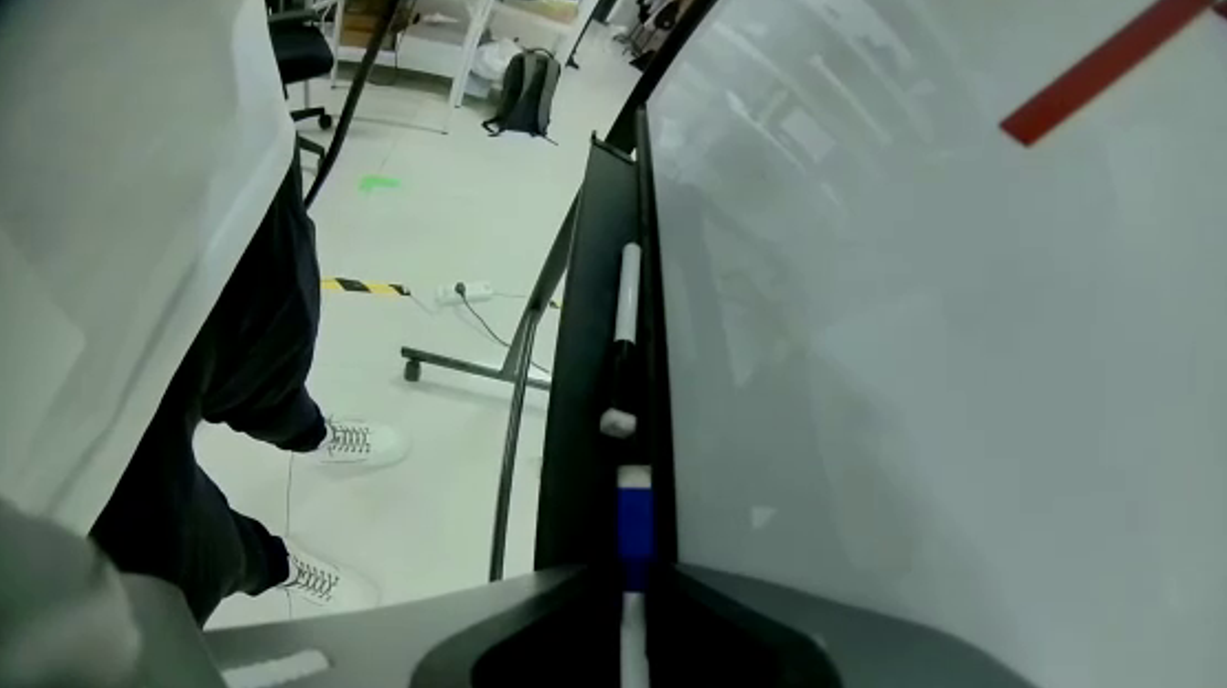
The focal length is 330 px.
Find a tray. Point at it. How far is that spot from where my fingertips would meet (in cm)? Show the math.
Where the fingertips would meet: pixel (613, 548), depth ≈ 10.7 cm
Tray: pixel (581, 409), depth ≈ 13.0 cm
Forward = object depth - fingertip depth = 13.0 - 10.7 = 2.3 cm
Right of the fingertips ≈ -1.4 cm
Down from the fingertips ≈ -4.7 cm
Distance = √(forward² + right² + down²) = √(2.3² + (-1.4)² + (-4.7)²) = 5.4 cm
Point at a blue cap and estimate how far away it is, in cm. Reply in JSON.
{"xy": [636, 517], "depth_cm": 12.0}
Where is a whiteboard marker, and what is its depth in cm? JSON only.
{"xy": [632, 651], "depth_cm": 10.5}
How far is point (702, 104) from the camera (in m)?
0.175
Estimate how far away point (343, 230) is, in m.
0.901
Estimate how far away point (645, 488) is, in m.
0.124
